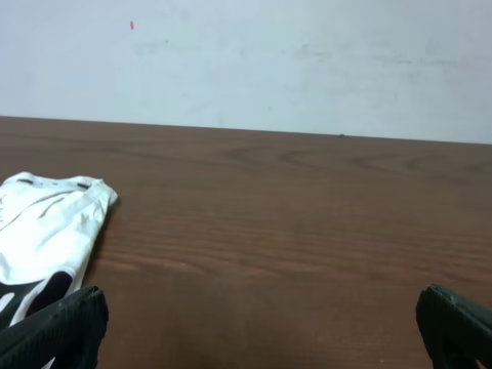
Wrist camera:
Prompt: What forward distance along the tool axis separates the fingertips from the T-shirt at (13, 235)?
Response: 17.5 cm ahead.

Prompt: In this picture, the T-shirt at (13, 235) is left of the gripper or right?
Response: The T-shirt at (13, 235)? left.

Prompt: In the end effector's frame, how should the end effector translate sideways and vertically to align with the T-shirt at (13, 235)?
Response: Shift 22.5 cm to the left and 9.9 cm down.

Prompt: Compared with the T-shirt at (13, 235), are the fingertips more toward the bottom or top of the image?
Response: The fingertips are nearer the bottom of the image than the T-shirt at (13, 235).

